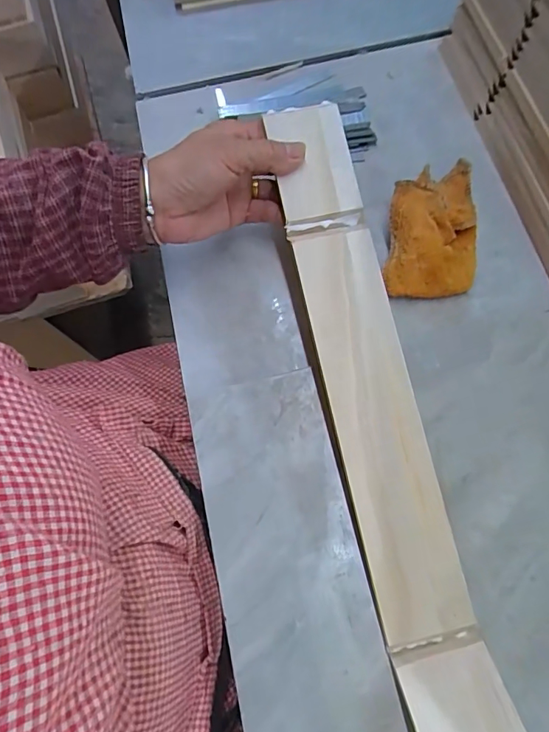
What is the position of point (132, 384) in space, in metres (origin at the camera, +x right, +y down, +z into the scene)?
(-0.120, 0.016, 0.382)

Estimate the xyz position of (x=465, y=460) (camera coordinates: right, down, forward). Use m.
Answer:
(0.134, 0.066, 0.318)

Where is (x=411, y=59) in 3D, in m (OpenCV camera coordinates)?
(0.134, -0.300, 0.443)

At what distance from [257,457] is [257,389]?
1.96 inches

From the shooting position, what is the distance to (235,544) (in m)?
0.308

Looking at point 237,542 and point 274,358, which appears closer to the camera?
point 237,542

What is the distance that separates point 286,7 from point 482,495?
1.676 feet

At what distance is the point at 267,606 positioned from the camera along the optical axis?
29.2cm

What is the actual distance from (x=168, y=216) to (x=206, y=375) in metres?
0.118

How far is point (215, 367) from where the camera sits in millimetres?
350

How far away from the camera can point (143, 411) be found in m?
0.364

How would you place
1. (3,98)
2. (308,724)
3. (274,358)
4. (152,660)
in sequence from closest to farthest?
(152,660)
(308,724)
(274,358)
(3,98)

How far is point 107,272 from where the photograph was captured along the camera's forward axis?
1.063 ft

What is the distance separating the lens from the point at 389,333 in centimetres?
30.6

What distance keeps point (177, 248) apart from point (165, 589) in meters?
0.264

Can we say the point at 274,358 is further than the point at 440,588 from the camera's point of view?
Yes

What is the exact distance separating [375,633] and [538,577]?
0.111m

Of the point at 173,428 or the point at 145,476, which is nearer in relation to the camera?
the point at 145,476

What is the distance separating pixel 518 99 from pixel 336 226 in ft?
0.641

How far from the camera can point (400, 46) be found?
17.85 inches

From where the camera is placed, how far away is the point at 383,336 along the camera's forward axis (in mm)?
306

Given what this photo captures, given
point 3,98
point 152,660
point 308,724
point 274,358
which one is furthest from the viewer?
point 3,98

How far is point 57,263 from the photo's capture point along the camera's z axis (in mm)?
302
